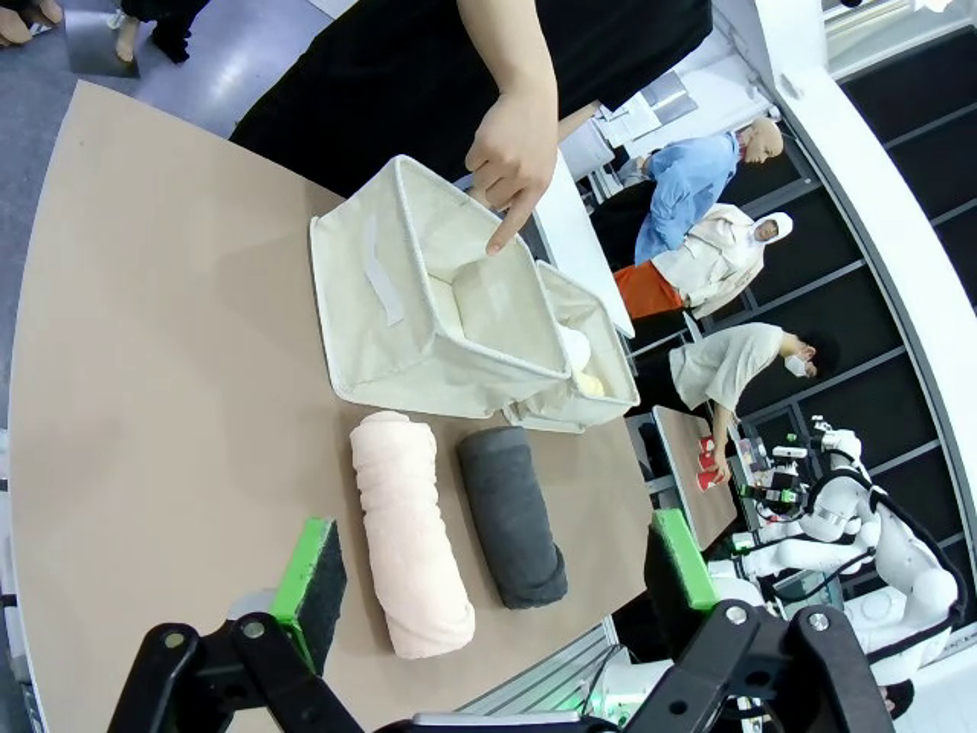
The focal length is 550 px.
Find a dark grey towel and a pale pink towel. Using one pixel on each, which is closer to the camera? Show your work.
Dark grey towel: at (507, 504), depth ≈ 58.6 cm
Pale pink towel: at (419, 587), depth ≈ 41.8 cm
Comparison: 41.8 < 58.6
Answer: pale pink towel
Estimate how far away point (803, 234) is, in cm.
375.7
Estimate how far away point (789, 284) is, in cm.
383.1
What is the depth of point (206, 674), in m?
0.08
